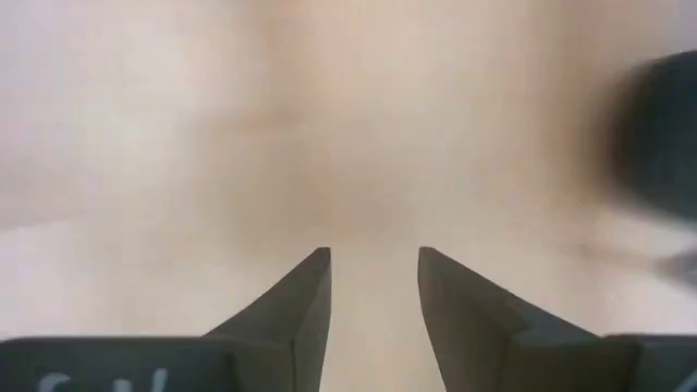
**Between point [192, 109] and point [157, 217], what's the distance? Answer in inches. Format: JSON**
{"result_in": 1.6}

**Could you estimate how far point [382, 141] is from the camera? Answer in inches. Format: JSON**
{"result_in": 5.8}

**Please tell me the depth of point [157, 217] as seen from the camera. Answer in inches. Format: JSON**
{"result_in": 5.1}

**between point [359, 286] and point [192, 109] which is further from camera
Format: JSON**
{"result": "point [359, 286]"}

